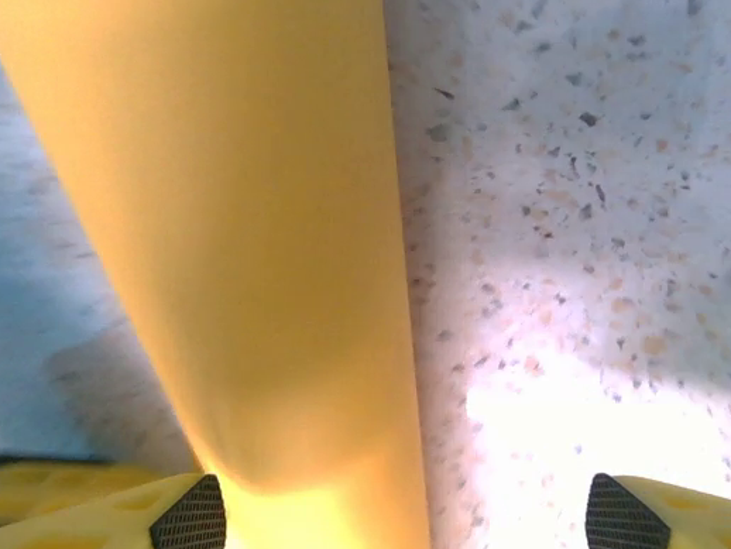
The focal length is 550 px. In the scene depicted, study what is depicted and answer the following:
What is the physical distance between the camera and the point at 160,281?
8.2 centimetres

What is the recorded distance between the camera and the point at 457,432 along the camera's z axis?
0.13 m

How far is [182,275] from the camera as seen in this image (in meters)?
0.08

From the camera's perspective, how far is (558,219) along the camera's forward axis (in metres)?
0.10

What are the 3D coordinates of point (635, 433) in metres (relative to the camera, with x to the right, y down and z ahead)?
(0.057, 0.034, 0.111)

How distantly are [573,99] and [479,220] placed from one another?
0.03 m

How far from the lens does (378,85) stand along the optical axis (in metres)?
0.07

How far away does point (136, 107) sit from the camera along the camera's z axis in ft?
0.23

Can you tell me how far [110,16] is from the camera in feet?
0.22

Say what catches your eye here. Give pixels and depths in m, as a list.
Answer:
- paper (229, 206): 0.073 m

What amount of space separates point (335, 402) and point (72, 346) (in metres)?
0.12

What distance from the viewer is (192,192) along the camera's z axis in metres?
0.07

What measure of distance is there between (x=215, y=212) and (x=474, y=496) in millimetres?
97

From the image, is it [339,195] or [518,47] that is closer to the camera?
[339,195]

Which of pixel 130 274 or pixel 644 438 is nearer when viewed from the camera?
pixel 130 274

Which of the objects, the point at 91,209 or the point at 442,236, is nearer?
the point at 91,209

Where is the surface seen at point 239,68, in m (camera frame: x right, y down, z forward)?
(-0.015, -0.024, 0.066)
